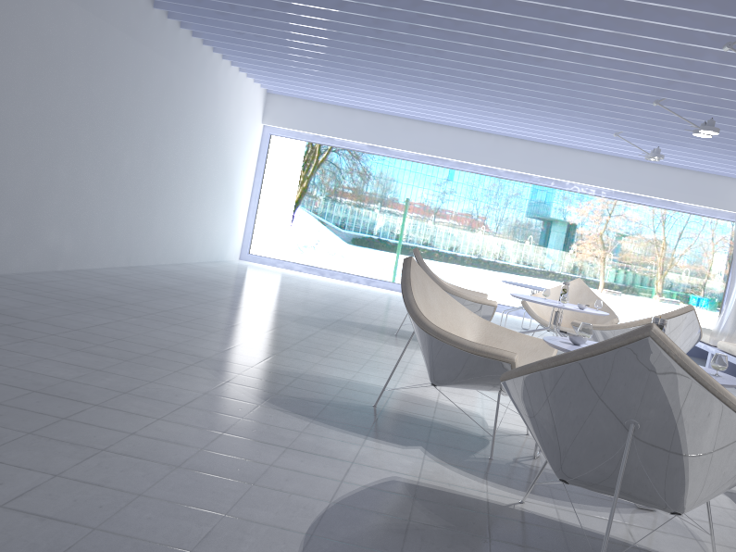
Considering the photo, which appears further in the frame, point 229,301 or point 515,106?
point 515,106

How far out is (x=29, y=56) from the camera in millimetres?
5891

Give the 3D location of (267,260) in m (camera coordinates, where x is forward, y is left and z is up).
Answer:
(12.12, 1.48, 0.22)

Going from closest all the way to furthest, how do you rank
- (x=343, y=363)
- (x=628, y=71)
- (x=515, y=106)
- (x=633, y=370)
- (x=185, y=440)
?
(x=633, y=370), (x=185, y=440), (x=343, y=363), (x=628, y=71), (x=515, y=106)

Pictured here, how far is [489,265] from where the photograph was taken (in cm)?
1332

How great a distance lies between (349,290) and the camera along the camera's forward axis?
1054 centimetres

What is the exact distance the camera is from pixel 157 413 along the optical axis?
10.4ft

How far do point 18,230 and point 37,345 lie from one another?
256 centimetres

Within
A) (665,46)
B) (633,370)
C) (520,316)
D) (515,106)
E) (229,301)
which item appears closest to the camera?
(633,370)

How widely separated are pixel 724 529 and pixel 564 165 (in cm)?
880

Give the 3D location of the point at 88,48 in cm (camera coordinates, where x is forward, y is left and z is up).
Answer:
(668, 224, 183)

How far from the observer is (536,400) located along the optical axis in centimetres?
243

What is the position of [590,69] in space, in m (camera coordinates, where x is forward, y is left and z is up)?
(6.87, -1.87, 1.74)

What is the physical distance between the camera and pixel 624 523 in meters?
2.89

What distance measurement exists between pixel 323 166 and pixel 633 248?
520cm

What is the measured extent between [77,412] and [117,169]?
5011 millimetres

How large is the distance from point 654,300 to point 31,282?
9.95 metres

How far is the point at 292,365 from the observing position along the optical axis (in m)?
4.69

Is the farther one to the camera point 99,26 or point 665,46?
point 99,26

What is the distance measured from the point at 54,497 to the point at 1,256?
4.33 metres

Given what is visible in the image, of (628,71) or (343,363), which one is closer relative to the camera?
(343,363)

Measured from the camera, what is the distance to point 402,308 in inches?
370

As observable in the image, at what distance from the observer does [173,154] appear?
888 cm
